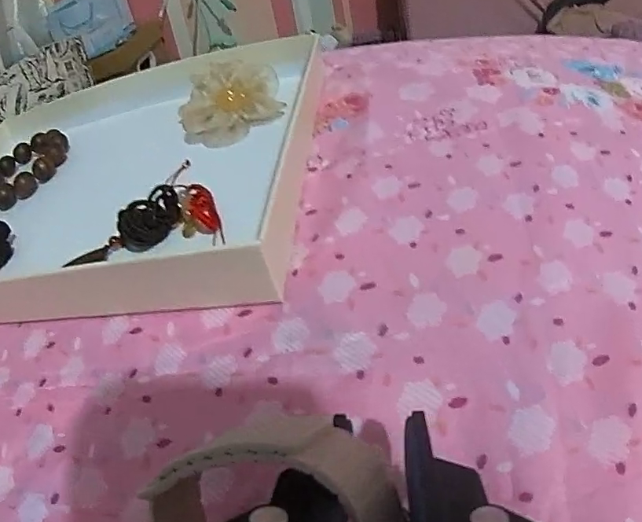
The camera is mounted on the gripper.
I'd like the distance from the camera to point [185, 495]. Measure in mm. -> I'd estimate 112 mm.
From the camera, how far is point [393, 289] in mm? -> 188 mm.
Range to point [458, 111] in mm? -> Roughly 271 mm from the viewpoint.
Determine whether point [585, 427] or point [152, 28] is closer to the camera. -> It looks like point [585, 427] is nearer.
